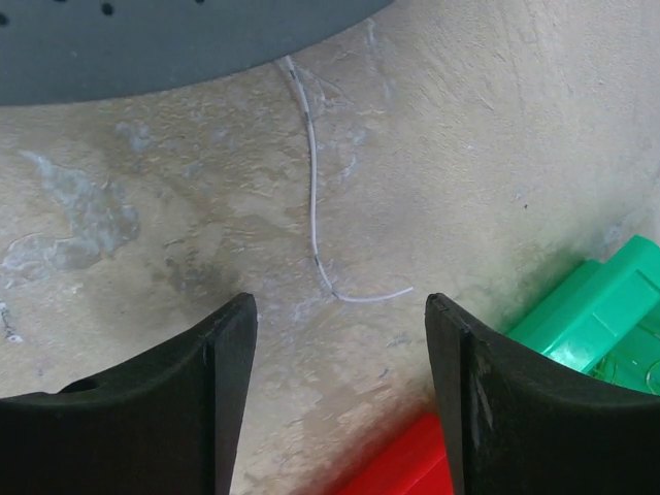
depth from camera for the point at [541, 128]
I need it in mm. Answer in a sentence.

The estimated depth of the point at [541, 128] from the camera is 183 mm.

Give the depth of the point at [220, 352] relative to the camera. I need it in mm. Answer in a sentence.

Seen from the camera, the point at [220, 352] lies at a depth of 104 mm.

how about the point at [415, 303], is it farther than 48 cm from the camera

No.

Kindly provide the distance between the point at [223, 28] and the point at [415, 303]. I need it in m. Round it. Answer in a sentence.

The direct distance between the point at [223, 28] and the point at [415, 303] works out to 0.16 m.

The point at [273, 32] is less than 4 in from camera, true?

Yes.

